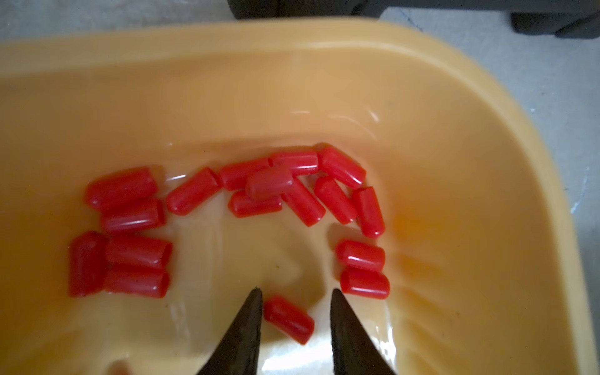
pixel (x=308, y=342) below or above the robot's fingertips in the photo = below
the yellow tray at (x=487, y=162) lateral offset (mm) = 46 to the right
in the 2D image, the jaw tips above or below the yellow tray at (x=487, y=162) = below
